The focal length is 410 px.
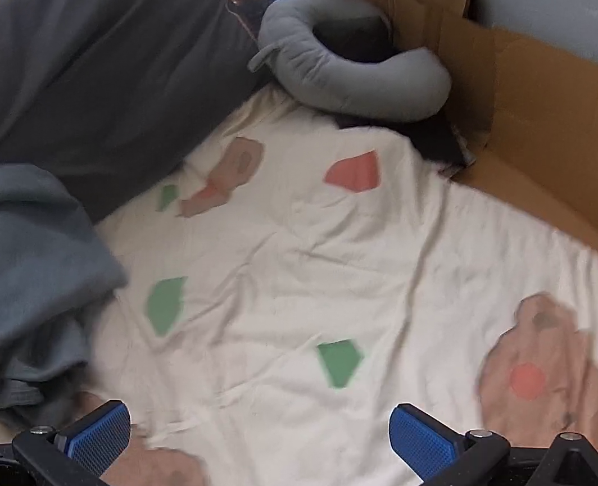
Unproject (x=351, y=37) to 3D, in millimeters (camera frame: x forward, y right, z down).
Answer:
(599, 86, -322)

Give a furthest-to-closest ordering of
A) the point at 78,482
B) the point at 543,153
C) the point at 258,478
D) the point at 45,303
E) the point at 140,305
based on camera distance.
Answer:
the point at 543,153, the point at 140,305, the point at 45,303, the point at 258,478, the point at 78,482

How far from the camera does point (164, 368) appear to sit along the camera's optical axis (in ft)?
1.289

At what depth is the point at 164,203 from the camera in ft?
1.898

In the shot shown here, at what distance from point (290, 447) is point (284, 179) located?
1.064 ft

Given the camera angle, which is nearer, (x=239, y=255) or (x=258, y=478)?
(x=258, y=478)

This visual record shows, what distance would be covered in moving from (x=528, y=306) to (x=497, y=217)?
0.135 metres

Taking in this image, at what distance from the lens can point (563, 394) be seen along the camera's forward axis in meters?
0.310

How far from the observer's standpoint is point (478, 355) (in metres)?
0.355

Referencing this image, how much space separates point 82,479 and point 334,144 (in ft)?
1.668

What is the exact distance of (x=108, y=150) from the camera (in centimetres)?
54.6

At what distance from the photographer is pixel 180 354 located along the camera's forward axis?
0.402 metres

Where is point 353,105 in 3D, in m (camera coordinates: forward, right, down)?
(0.540, 0.073, -0.185)

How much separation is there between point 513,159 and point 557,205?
0.105 m

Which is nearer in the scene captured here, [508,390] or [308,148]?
[508,390]

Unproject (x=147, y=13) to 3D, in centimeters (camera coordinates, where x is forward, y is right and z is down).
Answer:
(49.3, -19.7, -32.6)

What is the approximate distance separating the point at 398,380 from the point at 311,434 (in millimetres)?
90

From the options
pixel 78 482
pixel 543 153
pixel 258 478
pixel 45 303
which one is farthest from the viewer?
pixel 543 153

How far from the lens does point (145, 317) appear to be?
437mm

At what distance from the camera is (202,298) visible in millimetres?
444

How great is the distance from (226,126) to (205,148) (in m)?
0.045

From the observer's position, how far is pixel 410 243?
0.457 m

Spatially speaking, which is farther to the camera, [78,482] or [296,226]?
[296,226]
